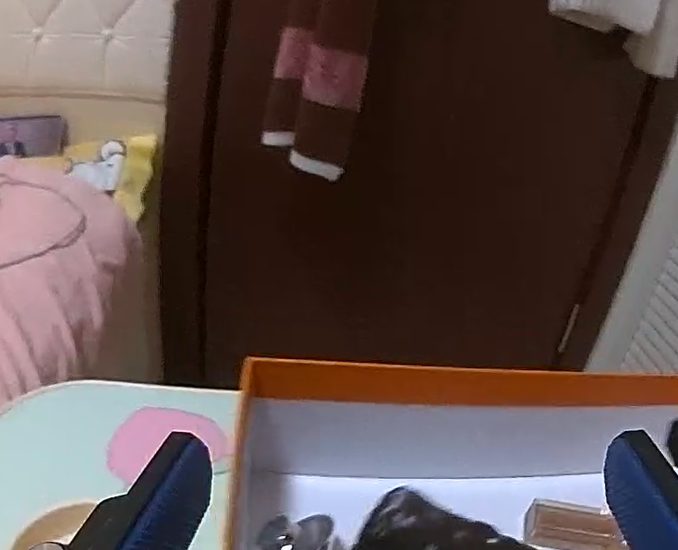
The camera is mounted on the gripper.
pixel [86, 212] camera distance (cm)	60.4
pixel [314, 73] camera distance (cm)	63.4
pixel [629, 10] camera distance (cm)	63.3
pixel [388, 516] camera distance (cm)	16.5
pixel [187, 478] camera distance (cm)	9.9
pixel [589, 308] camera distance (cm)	95.9
